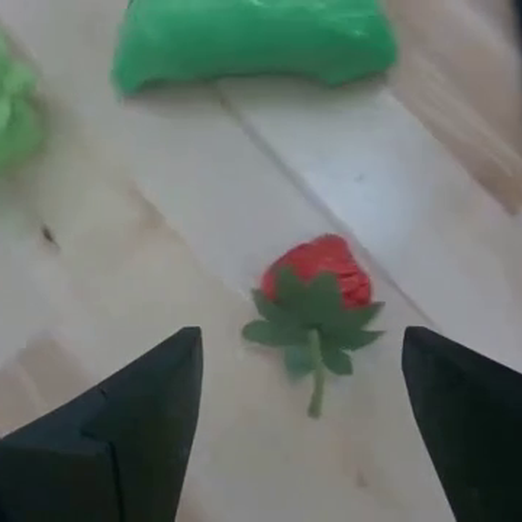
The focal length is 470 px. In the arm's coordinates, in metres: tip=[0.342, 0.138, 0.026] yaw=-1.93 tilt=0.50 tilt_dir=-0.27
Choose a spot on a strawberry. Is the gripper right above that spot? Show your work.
Strawberry: at (313, 303)
Spot straight below the gripper: (302, 342)
Gap right in the image ≈ 0.003 m
Gap up in the image ≈ 0.010 m
Image right, in the arm's axes = (cos(yaw), sin(yaw)) = (cos(-1.93), sin(-1.93)) = (-0.352, -0.936)
Image up, in the arm's axes = (-sin(yaw), cos(yaw)) = (0.936, -0.352)
Move = gap right × image right + gap up × image up = 0.003 × (-0.352, -0.936) + 0.010 × (0.936, -0.352) = (0.008, -0.006) m
New position = tip + move = (0.342, 0.138) + (0.008, -0.006) = (0.350, 0.132) m
Length of the move = √(0.008² + (-0.006)²) = 0.010 m
Lined up (within 0.02 m)? 0.010 < 0.02, so yes
